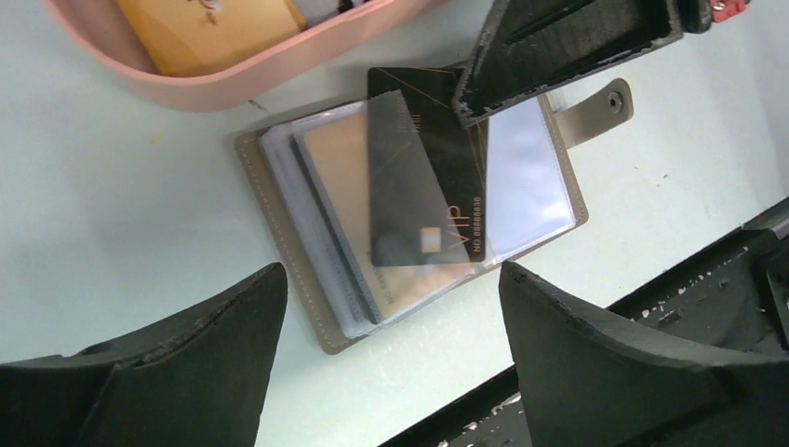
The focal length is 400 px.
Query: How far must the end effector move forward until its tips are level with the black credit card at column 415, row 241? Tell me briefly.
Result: Close to 2.4 centimeters.
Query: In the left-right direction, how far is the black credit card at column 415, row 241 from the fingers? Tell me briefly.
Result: Something like 1.0 centimeters to the right.
